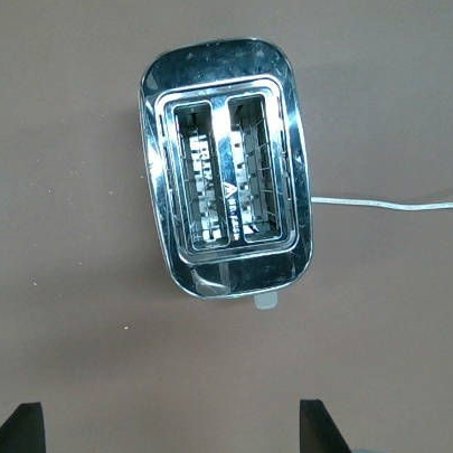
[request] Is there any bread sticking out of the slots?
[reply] No, there is no bread sticking out of the slots.
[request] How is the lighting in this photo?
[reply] The lighting is fairly dim and soft, but the scene is still easy to make out.
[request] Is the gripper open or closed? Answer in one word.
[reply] Open
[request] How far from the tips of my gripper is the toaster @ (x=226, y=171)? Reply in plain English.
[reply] Approximately 293mm.
